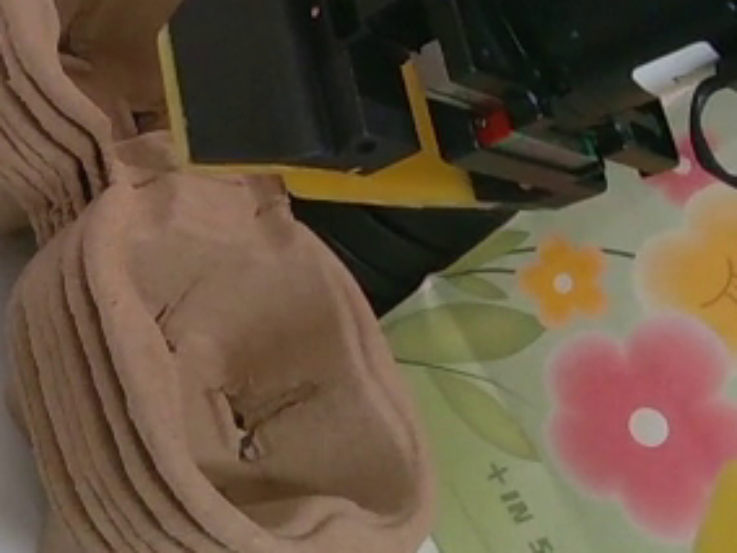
Work out how far the spot at [515, 224] is from the camera's viewpoint. A rough figure will do.
Answer: 366 mm.
Not the pixel distance, the real one: how far is the spot at [515, 224] from the spot at [676, 255]? A rough figure will do.
Answer: 54 mm.
Tell me the distance from the viewpoint to the spot at [255, 549]. A rough figure will do.
Answer: 216 mm.
closest to cam between the spot at [265, 14] and the spot at [676, 255]?
Answer: The spot at [265, 14].
How far are the spot at [325, 45] and the spot at [265, 14] from each other? A rough figure will do.
Answer: 16 mm.
What's the depth to the spot at [6, 481]? A rough figure will do.
Answer: 267 mm.
Based on this photo, what's the distance between the spot at [349, 432] and the spot at [255, 549]? A rough figure will do.
Answer: 74 mm.
